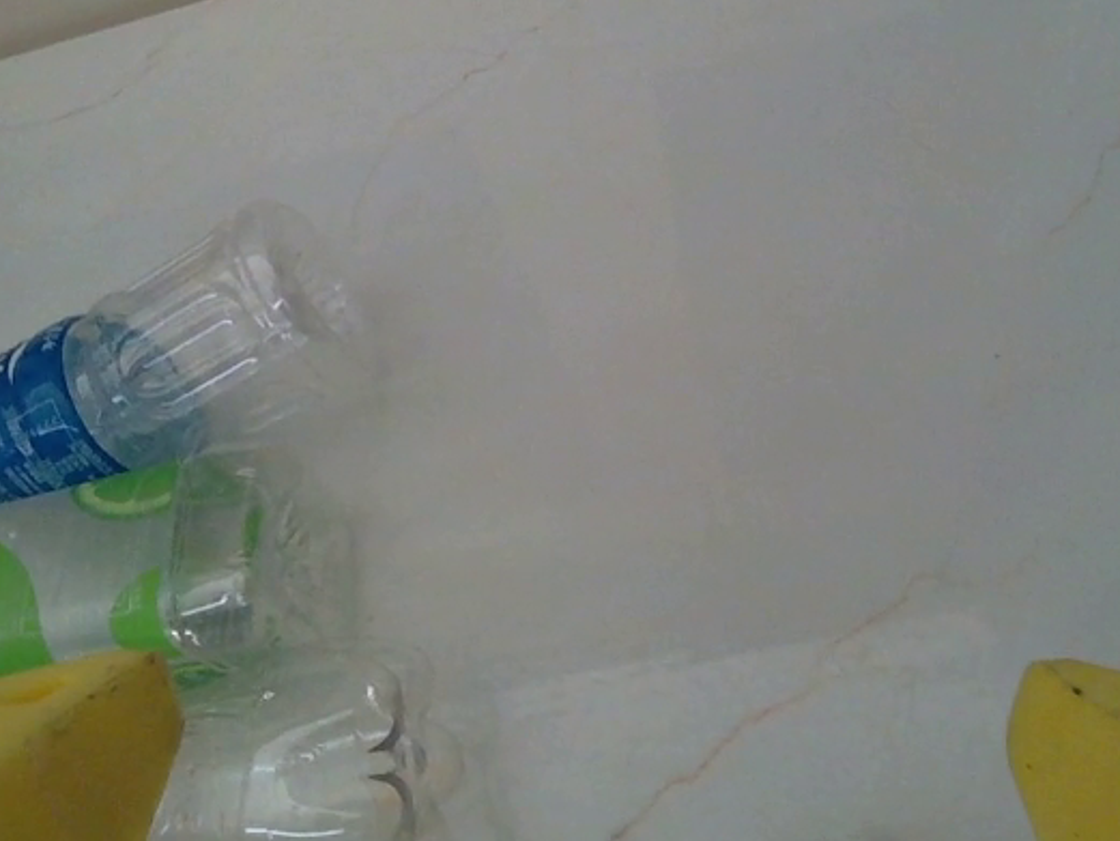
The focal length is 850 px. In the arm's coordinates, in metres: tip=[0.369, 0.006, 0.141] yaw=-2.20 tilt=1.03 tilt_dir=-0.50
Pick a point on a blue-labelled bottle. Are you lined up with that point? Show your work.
Blue-labelled bottle: at (185, 362)
Where the gripper would land if it went straight down: (701, 809)
Error right in the picture ≈ -0.132 m
Error up in the picture ≈ 0.109 m
Picture right, in the arm's axes = (cos(yaw), sin(yaw)) = (cos(-2.20), sin(-2.20)) = (-0.589, -0.808)
Picture up, in the arm's axes = (-sin(yaw), cos(yaw)) = (0.808, -0.589)
Move = error right · picture right + error up · picture up = -0.132 · (-0.589, -0.808) + 0.109 · (0.808, -0.589) = (0.166, 0.042) m
New position = tip + move = (0.369, 0.006) + (0.166, 0.042) = (0.535, 0.048) m
Length of the move = √(0.166² + 0.042²) = 0.171 m
Lined up (within 0.02 m)? 0.171 ≥ 0.02, so no
